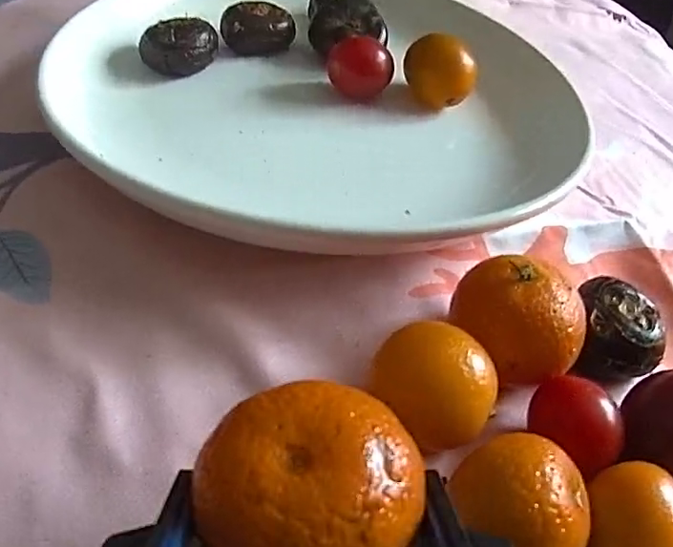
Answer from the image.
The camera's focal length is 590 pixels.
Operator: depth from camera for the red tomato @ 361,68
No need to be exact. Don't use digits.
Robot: Two hundred sixty-two millimetres
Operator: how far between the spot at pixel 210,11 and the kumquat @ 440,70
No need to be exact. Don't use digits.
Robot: One hundred forty-one millimetres
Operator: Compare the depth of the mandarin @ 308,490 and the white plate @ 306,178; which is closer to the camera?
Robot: The mandarin
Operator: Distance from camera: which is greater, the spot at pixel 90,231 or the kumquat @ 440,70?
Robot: The kumquat @ 440,70
